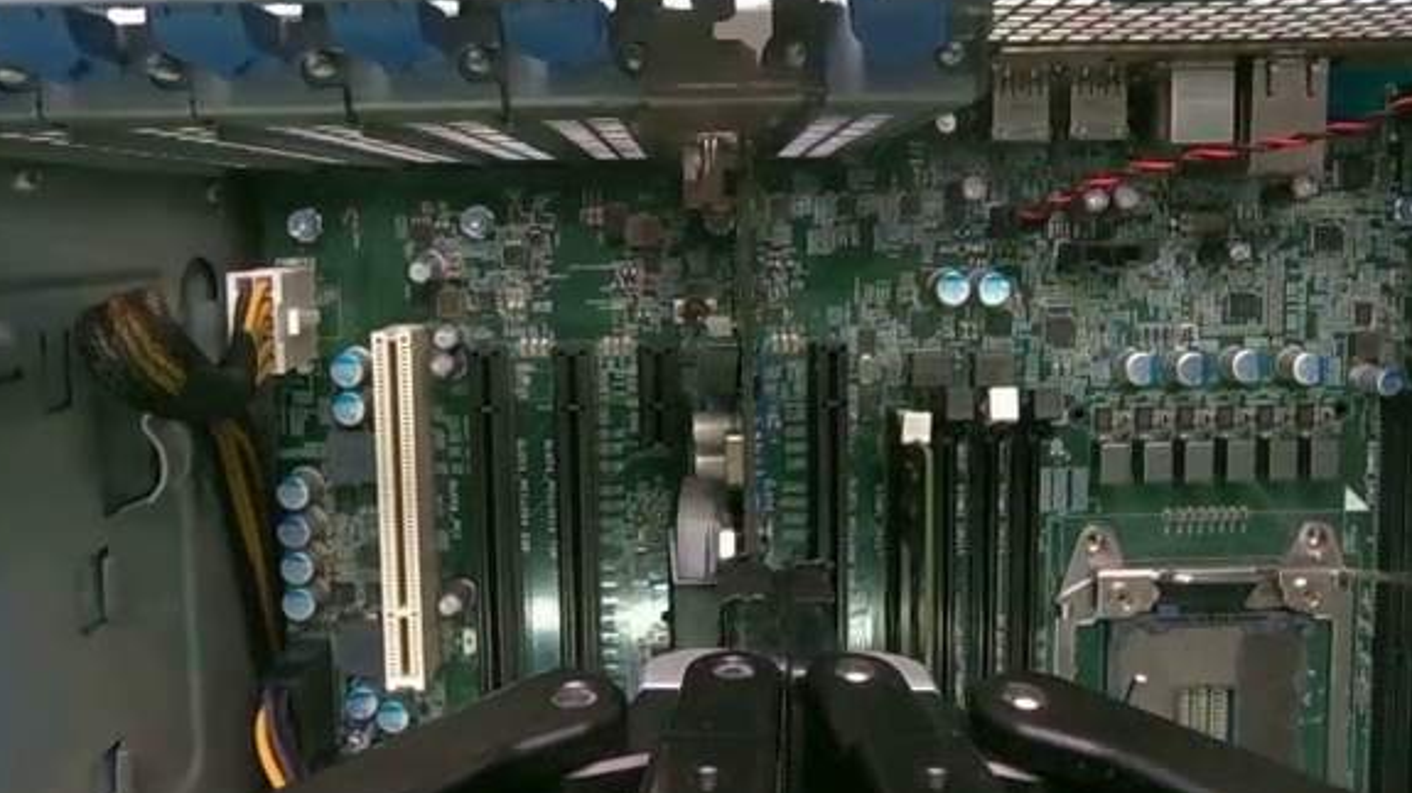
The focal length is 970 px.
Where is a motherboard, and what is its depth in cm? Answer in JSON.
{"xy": [1069, 435], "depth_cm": 23.8}
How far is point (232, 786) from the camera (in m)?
0.224
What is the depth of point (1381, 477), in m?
0.240
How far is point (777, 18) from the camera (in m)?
0.124
